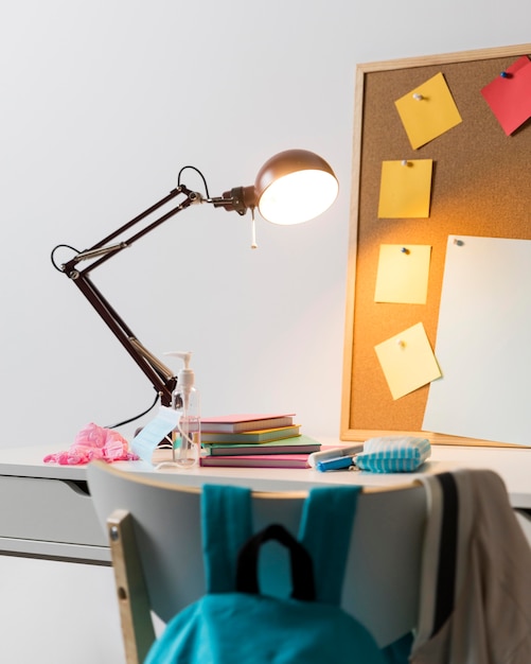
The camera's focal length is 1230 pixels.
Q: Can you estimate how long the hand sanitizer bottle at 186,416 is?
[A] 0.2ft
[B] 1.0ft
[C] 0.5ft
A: C
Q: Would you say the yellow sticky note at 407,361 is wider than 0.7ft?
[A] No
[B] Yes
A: A
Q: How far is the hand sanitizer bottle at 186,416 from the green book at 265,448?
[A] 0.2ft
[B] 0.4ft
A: B
